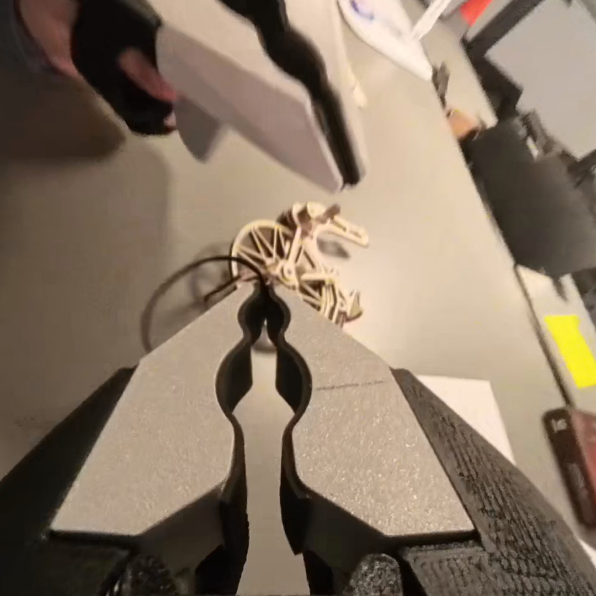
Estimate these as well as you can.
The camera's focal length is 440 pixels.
Operator: i need the depth for the small wooden bicycle model near (295, 255)
Give it in millimetres.
Robot: about 248 mm
Operator: Please report the distance between the lens and the spot at (453, 462). Give it in millimetres.
Robot: about 76 mm
Operator: Estimate the camera's range to the spot at (374, 560). Give it in millimetres.
Robot: about 59 mm
Operator: I'm trying to figure out if the spot at (514, 501) or the spot at (292, 89) is closer to the camera. Which?
Robot: the spot at (514, 501)
Operator: How far do you reckon the spot at (523, 101) is from the small wooden bicycle model near (295, 255) in millimetres?
Robot: about 4412 mm
Operator: Depth-wise, how much farther is the spot at (363, 334) than the spot at (84, 54) in millimetres?
Robot: about 140 mm
